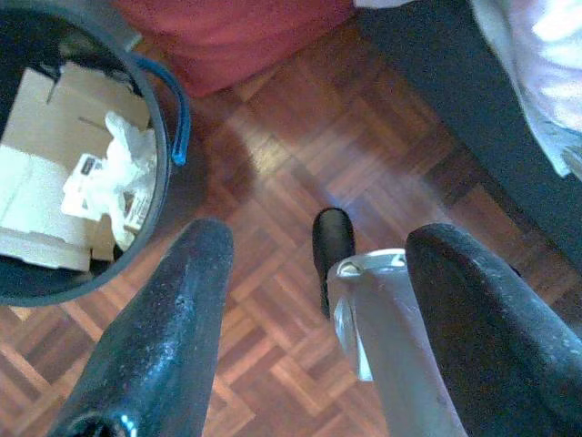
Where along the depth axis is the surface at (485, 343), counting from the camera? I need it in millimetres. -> About 65 mm.
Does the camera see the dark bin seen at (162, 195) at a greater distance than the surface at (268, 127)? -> No
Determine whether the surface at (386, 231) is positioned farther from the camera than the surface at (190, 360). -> Yes
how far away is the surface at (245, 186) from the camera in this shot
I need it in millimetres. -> Roughly 638 mm from the viewpoint.
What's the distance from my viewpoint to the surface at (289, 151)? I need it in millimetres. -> 630 mm or so.
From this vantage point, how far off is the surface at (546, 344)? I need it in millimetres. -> The camera is 57 mm from the surface at (546, 344).
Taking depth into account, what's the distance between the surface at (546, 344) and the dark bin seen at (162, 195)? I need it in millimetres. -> I'd say 345 mm.
